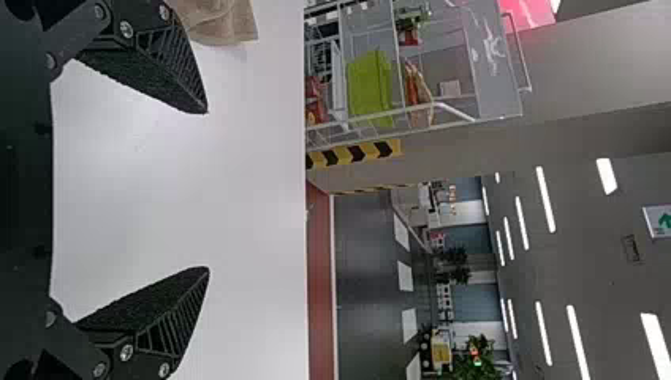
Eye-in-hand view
Query: Need depth of the point at (x=426, y=105) from the camera. Use a full sentence.
Result: Along the camera's viewing axis, the point at (x=426, y=105) is 151 cm out.
Query: Work out how far the point at (x=477, y=276) is from the camera's viewpoint. Tell me briefly.
Result: The point at (x=477, y=276) sits 1219 cm from the camera.
Query: Along the viewing direction, how far away is the point at (x=508, y=105)? Use a full sentence.
Result: Looking through the camera, the point at (x=508, y=105) is about 167 cm away.
Query: Which is closer to the camera if you compare the point at (x=504, y=233) and the point at (x=212, y=274)? Use a full sentence.
Result: Of the point at (x=212, y=274) and the point at (x=504, y=233), the one nearer the lens is the point at (x=212, y=274).
Query: Checking: how far is the point at (x=323, y=195) from the point at (x=504, y=233)? Use a full sentence.
Result: The Euclidean distance from the point at (x=323, y=195) to the point at (x=504, y=233) measures 912 cm.
Query: Which one is farther, camera-wise: the point at (x=421, y=360) or the point at (x=323, y=195)? Use a full sentence.
Result: Depth comparison of the point at (x=421, y=360) and the point at (x=323, y=195): the farther is the point at (x=421, y=360).
